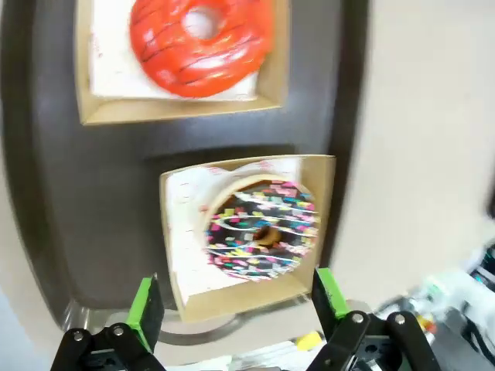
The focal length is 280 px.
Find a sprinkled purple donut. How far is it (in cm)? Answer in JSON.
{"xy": [274, 208], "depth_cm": 21.6}
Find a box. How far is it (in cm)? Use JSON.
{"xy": [97, 111], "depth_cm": 17.1}
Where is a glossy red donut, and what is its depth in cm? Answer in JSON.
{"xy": [189, 66], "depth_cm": 15.7}
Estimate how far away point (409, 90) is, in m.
0.281
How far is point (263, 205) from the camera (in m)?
0.212
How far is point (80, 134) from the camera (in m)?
0.188
